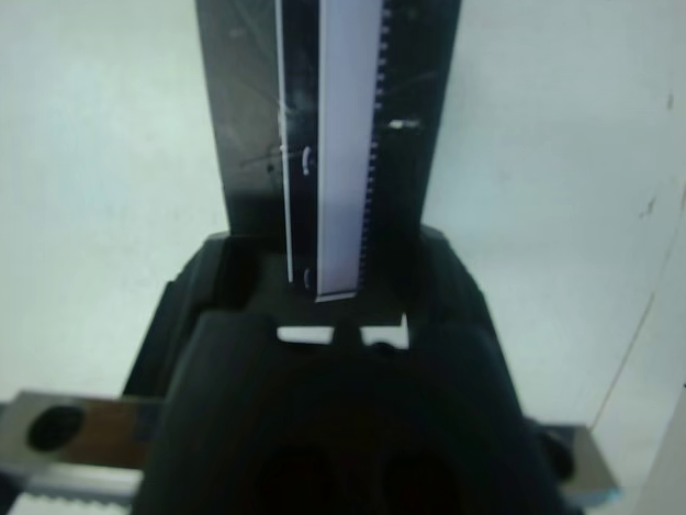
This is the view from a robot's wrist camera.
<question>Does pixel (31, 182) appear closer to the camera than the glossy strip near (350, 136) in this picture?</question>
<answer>No</answer>
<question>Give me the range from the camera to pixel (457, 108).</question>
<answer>13.8 centimetres</answer>
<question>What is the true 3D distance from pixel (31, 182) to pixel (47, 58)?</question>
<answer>4.5 centimetres</answer>
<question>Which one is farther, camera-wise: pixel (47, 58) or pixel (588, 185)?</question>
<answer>Pixel (588, 185)</answer>
